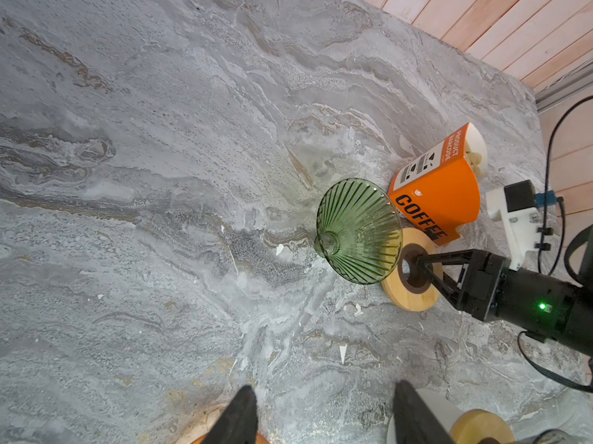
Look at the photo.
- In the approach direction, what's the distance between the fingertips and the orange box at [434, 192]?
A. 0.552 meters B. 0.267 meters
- B. 0.267 meters
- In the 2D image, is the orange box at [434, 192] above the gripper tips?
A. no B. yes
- B. yes
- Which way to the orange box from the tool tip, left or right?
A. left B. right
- B. right
